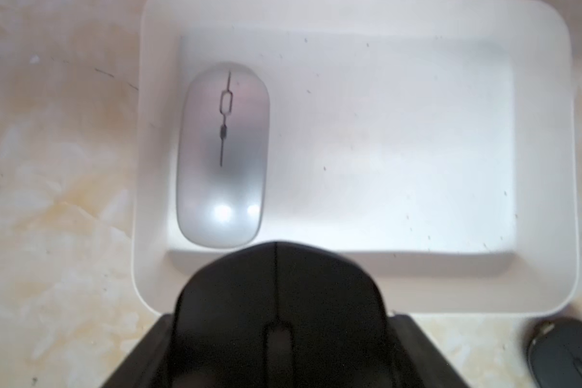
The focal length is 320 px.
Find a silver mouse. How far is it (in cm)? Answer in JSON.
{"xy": [227, 101], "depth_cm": 20.8}
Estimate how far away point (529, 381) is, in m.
0.235
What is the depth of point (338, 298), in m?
0.078
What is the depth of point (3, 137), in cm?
22.0
